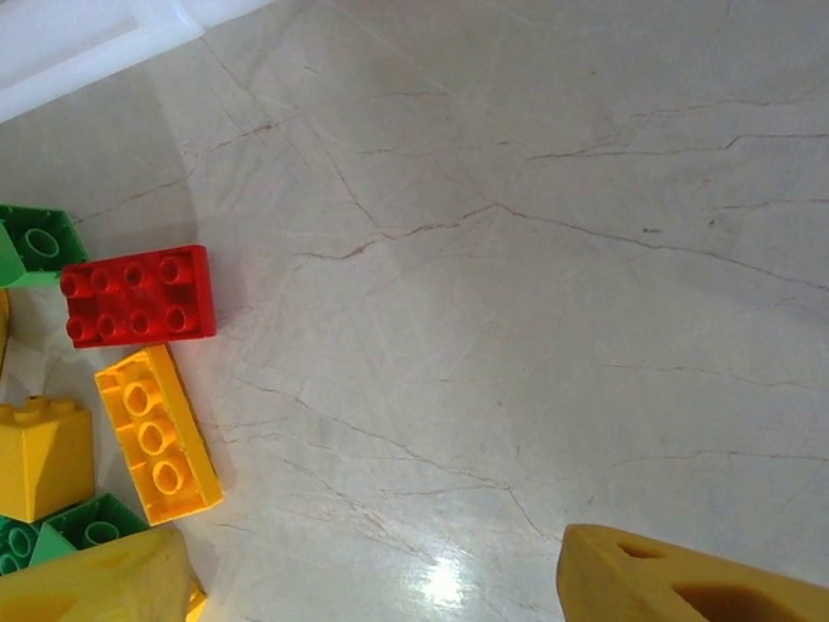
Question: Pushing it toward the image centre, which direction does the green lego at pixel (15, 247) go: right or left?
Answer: Right.

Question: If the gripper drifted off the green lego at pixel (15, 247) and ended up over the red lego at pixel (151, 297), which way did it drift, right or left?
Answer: Right.

